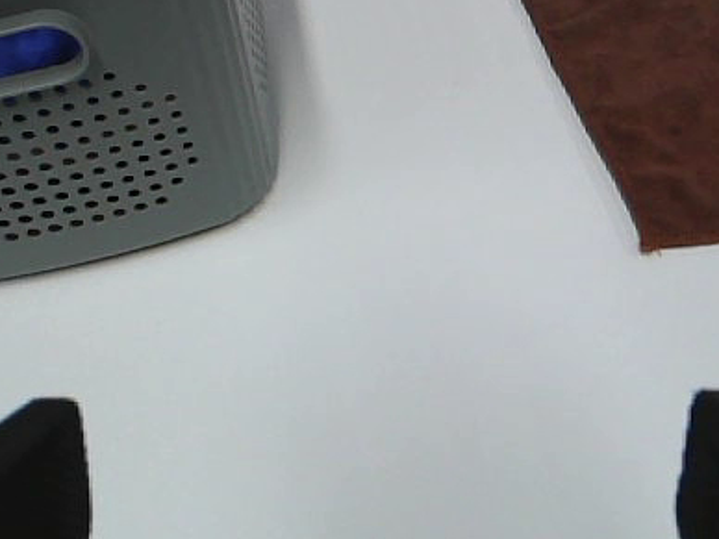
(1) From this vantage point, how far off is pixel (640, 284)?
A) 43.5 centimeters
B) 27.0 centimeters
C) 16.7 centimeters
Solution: A
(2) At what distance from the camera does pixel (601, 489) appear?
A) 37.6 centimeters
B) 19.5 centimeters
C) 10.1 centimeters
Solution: A
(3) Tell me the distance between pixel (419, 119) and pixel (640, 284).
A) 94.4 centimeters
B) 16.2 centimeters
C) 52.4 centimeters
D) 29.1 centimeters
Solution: B
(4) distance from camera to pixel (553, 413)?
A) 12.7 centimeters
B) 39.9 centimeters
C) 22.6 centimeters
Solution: B
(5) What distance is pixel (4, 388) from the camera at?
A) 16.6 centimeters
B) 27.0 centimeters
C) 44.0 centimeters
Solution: C
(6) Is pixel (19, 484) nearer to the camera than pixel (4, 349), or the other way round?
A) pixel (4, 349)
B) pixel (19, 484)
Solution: B
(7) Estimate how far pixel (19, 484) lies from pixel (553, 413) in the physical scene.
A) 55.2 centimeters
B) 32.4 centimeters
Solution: B
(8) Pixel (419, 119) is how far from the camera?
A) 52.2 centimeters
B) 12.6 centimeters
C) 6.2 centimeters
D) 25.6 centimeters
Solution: A
